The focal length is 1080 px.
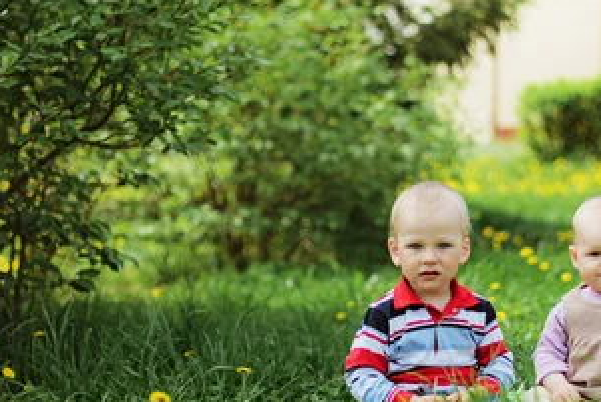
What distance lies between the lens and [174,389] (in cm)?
351

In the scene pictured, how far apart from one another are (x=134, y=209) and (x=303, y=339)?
3210 mm

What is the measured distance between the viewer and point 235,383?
369 cm

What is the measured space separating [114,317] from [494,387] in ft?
6.26

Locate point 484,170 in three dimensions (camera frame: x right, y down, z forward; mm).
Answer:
(2305, -387, 13467)

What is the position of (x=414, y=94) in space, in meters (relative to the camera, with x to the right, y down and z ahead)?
(0.84, -0.79, 7.93)

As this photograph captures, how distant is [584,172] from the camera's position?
12.9 m

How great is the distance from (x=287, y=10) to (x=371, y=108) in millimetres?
838

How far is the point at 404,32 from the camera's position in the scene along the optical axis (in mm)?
9797

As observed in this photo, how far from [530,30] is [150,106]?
64.1 ft

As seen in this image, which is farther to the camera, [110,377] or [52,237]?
[52,237]

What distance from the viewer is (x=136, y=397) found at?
3468mm

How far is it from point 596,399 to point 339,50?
4.44 metres

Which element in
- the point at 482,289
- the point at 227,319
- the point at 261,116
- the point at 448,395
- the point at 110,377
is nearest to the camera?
the point at 448,395

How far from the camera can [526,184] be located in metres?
11.8

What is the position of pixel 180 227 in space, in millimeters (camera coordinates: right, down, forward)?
(-794, 177, 7146)

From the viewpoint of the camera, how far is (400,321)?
3110mm

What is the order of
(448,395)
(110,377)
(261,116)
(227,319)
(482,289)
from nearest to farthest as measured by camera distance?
(448,395) < (110,377) < (227,319) < (482,289) < (261,116)

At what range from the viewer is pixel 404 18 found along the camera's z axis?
32.0 ft

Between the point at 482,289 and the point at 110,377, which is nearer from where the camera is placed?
the point at 110,377

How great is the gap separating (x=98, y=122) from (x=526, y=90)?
1205 cm

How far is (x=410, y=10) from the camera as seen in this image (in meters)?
9.79

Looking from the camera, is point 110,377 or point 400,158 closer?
point 110,377
